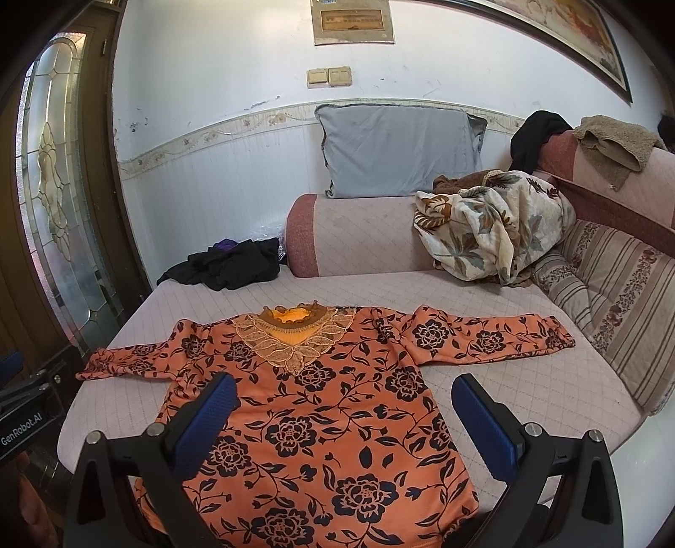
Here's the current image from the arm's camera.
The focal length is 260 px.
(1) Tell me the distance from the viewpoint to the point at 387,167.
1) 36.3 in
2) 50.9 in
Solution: 1
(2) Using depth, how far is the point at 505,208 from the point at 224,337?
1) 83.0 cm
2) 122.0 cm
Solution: 1
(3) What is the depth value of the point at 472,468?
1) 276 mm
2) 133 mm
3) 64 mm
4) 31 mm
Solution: 1
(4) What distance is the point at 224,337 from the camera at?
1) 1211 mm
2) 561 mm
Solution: 2
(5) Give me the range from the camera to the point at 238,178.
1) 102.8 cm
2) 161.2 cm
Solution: 1
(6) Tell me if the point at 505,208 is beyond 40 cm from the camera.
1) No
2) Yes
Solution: 2
